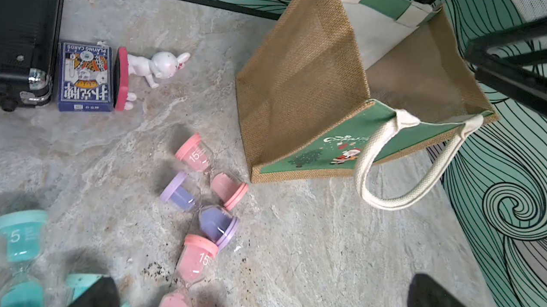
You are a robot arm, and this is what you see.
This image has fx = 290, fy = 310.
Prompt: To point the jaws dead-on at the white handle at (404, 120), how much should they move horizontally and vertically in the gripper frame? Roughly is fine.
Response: The gripper should go 0.14 m right and 0.04 m down.

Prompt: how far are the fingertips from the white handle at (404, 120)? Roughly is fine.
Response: I estimate 0.24 m.

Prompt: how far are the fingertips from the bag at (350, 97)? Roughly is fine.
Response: I estimate 0.23 m.

